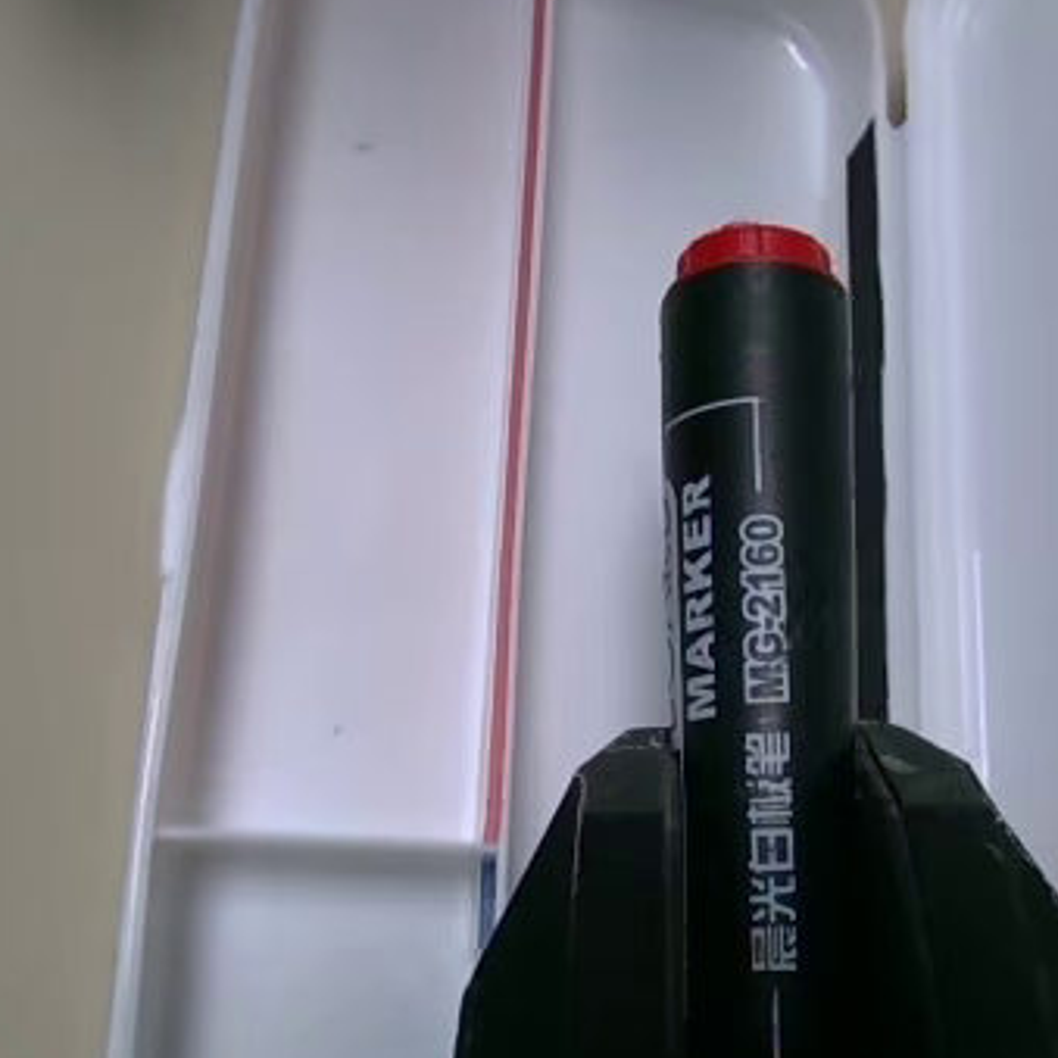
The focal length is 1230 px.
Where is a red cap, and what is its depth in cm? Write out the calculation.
Position in the image: (734, 244)
Edge pixels: (684, 251), (824, 248)
Span in the image = sqrt((824 - 684)**2 + (251 - 248)**2) = 140 px
Real span ~ 1.2 cm
Distance from the camera = focal length * real span / span in the image = 1230 * 1.2 / 140 = 10.5 cm
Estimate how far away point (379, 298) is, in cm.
15.5
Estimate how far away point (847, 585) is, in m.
0.107
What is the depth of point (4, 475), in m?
0.142
